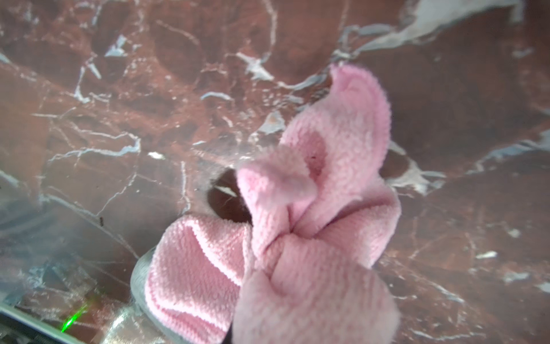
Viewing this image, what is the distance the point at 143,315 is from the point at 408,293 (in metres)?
0.244

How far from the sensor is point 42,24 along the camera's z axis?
0.361ft

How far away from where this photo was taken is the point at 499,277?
10.2 centimetres

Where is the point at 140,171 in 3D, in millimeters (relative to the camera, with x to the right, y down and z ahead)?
(-90, 2, 133)

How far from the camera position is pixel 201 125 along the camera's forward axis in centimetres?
11.0

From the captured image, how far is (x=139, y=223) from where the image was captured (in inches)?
5.98

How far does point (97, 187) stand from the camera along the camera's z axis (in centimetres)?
14.9

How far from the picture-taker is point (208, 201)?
0.421 ft

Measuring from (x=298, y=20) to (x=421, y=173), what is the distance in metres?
0.087

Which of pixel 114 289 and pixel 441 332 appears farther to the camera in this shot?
pixel 114 289

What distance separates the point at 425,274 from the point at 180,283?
138mm

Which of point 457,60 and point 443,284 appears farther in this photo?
point 443,284

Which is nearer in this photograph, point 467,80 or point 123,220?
point 467,80

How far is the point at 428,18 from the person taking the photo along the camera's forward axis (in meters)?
0.073

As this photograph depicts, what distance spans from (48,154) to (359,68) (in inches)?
8.70

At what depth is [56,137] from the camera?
0.458 ft

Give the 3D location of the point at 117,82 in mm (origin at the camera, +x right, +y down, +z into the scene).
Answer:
(-89, -47, 112)

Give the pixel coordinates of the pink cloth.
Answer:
(312, 223)
